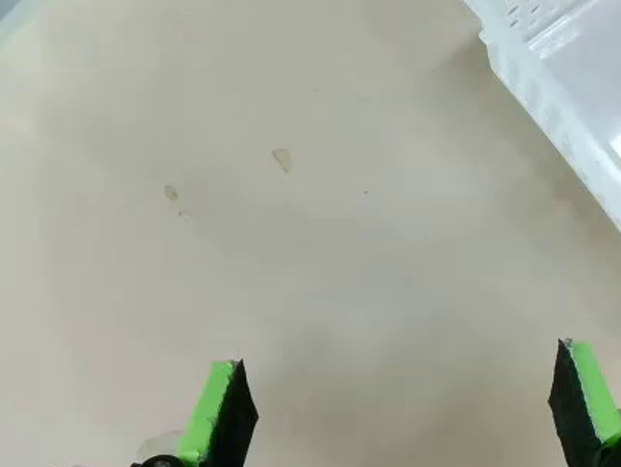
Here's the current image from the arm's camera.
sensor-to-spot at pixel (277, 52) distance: 26.7 cm
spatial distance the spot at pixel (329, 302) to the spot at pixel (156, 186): 10.8 cm
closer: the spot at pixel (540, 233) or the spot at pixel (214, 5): The spot at pixel (540, 233)
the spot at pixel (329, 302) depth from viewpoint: 25.1 cm
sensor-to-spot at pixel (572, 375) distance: 11.3 cm
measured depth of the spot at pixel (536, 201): 22.9 cm
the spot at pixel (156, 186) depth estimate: 27.9 cm
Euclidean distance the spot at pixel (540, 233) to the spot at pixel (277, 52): 15.4 cm
